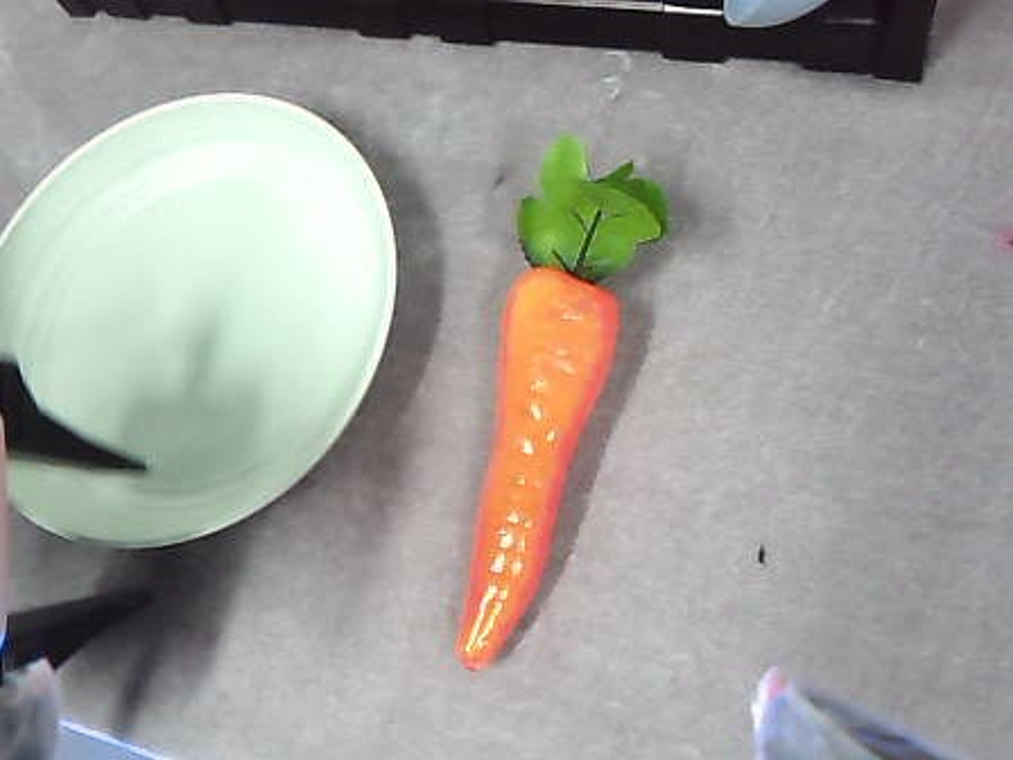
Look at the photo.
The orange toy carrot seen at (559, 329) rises 57 millimeters from the work surface.
